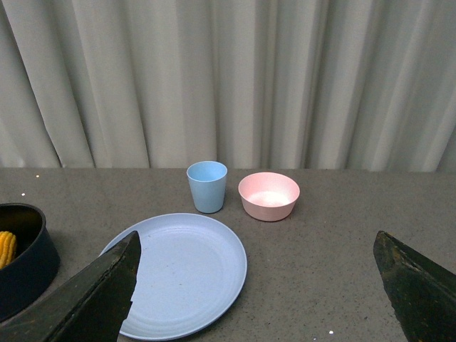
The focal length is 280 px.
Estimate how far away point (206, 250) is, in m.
0.47
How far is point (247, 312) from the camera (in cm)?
37.6
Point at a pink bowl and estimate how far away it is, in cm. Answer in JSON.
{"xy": [268, 196], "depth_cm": 59.9}
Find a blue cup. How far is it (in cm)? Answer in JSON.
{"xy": [207, 186], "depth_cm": 51.4}
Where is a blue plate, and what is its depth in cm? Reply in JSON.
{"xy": [182, 273], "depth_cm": 42.6}
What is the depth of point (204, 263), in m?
0.44
